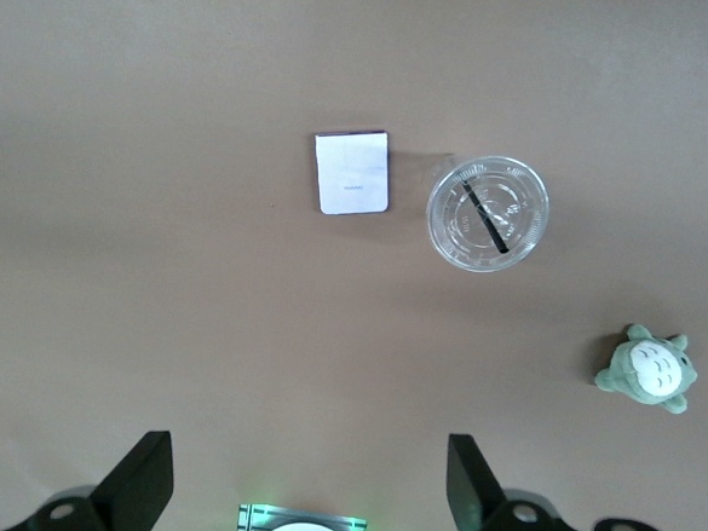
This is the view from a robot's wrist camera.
Say which is more distant from the camera: the spot at pixel 220,385 or the spot at pixel 199,171. Answer in a sentence.
Checking the spot at pixel 220,385 against the spot at pixel 199,171, the farther from the camera turns out to be the spot at pixel 220,385.
in the picture how much farther away the grey-green plush at 645,370 is than the spot at pixel 471,446
Give it in centimeters. Round it. Answer in a sentence.
From the camera, the grey-green plush at 645,370 is more distant than the spot at pixel 471,446 by 40 cm.
Is the spot at pixel 548,192 less than 20 cm away from where the picture was taken?
No.
Are the camera and the spot at pixel 679,86 more than 110 cm apart?
No.
From this vantage point, how far off is the spot at pixel 252,169 (centimeters)? Round it. Answer in a sentence.
In camera coordinates, the spot at pixel 252,169 has a depth of 51 cm.
How far into the scene is the spot at pixel 21,409, counting from the camera (centimeters)? Round it. Answer in a sentence.
The camera is separated from the spot at pixel 21,409 by 63 cm.
How far from the grey-green plush at 645,370 is the spot at pixel 252,169 (centimeters)? Round it. Answer in a sentence.
The grey-green plush at 645,370 lies at a distance from the spot at pixel 252,169 of about 50 cm.
